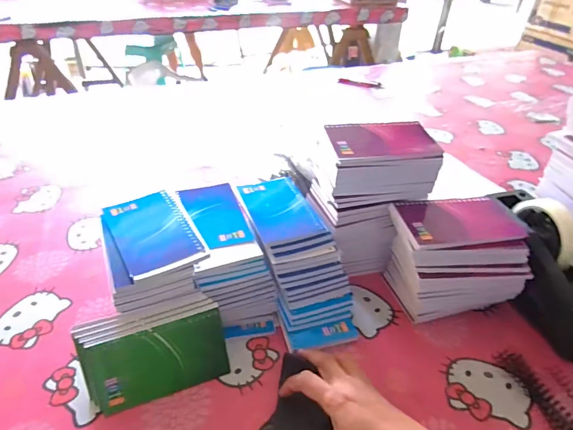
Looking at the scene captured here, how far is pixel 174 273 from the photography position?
1.348 feet

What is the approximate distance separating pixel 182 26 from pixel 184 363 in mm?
1710

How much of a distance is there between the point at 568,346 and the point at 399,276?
19.5cm

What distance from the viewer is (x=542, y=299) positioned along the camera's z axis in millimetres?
478

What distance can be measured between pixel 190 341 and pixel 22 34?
1.866 metres

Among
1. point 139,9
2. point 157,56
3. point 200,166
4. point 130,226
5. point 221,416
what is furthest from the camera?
point 157,56

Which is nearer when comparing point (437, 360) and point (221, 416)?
point (221, 416)

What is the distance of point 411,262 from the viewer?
46.3 centimetres

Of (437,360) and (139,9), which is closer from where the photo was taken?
(437,360)

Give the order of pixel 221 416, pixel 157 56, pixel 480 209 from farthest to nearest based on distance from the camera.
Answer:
pixel 157 56
pixel 480 209
pixel 221 416

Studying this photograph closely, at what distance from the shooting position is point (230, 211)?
509 mm

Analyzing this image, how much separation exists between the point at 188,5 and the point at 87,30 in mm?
585

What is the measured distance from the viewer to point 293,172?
25.02 inches

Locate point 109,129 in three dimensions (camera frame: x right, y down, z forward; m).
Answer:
(-0.449, -0.218, 0.980)

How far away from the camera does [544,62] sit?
1484mm

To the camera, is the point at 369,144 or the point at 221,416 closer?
the point at 221,416

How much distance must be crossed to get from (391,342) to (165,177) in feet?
1.643

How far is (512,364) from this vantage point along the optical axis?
0.447 m

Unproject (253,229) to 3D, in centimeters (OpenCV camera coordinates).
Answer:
(-4.2, 1.8, 48.4)

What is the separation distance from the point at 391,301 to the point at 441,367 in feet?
0.318

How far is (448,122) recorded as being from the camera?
0.988m

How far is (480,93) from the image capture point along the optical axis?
1.140 meters

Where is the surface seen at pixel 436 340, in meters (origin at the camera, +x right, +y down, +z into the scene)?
(0.176, 0.148, 0.478)
